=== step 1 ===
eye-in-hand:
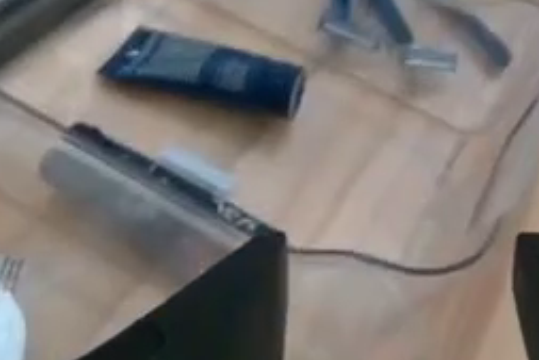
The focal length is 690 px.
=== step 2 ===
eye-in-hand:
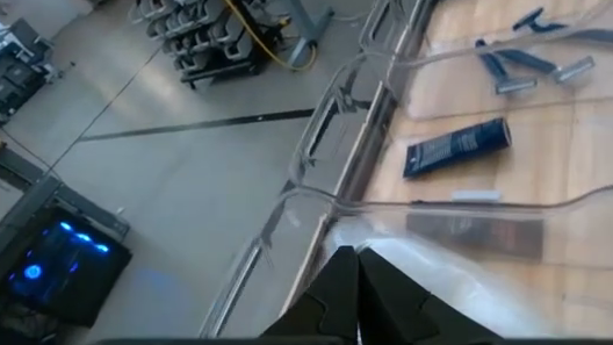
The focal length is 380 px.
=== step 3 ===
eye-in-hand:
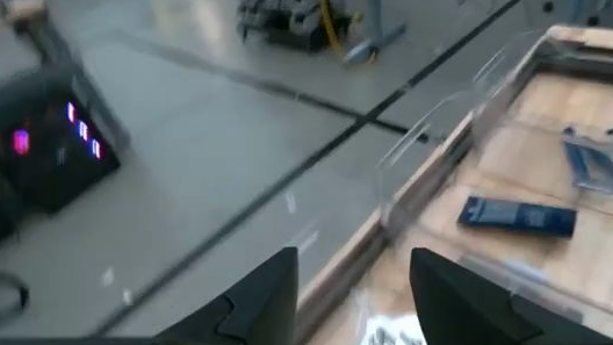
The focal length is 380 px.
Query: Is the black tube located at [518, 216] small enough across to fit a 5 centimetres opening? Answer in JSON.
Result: {"estimate": true}
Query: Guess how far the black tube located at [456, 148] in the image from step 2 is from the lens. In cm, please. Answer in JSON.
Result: {"estimate_cm": 35.2}
